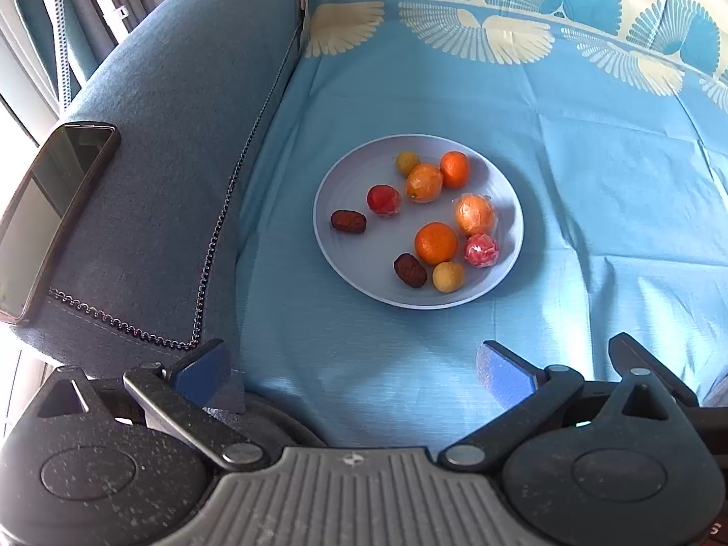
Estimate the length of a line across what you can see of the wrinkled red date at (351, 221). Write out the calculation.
Physical size ~ 3.2 cm
Edge pixels: (331, 219), (365, 223)
Size in the image = sqrt((365 - 331)**2 + (223 - 219)**2) = 34 px
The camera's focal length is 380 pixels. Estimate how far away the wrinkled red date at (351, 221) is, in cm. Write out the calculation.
Depth = focal length * physical size / size in the image = 380 * 3.2 / 34 = 35.8 cm
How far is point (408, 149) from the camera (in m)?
0.39
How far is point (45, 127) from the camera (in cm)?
73.2
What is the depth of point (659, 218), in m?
0.34
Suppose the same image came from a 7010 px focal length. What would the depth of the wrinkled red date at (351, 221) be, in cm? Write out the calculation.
Depth = focal length * physical size / size in the image = 7010 * 3.2 / 34 = 659.8 cm
